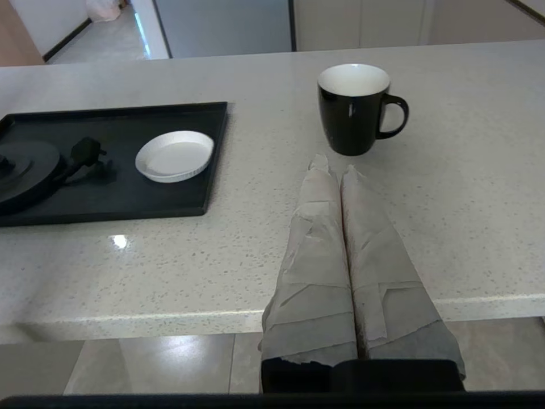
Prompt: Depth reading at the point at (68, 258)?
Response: 40.1cm

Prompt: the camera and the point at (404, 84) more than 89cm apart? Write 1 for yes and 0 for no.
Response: 0

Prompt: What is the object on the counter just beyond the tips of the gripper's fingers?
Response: A black mug

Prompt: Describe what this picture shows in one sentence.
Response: A gripper with wrapped, greyish fingers reaches over a pale speckled counter towards a black mug with a white interior, with a black tray holding a small white dish on the left.

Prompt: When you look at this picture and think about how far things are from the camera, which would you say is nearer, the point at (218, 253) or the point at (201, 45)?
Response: the point at (218, 253)

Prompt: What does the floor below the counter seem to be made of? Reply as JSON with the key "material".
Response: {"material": "tile"}

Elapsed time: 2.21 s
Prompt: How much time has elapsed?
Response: 2.21 s

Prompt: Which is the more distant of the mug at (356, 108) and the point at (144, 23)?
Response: the point at (144, 23)

